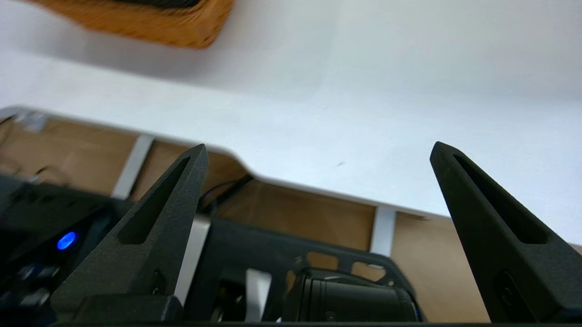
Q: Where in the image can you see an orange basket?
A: (150, 21)
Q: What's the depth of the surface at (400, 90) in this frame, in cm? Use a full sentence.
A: The surface at (400, 90) has a depth from the camera of 43.1 centimeters.
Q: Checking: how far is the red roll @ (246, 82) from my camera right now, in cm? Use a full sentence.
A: I can't find the red roll in this picture.
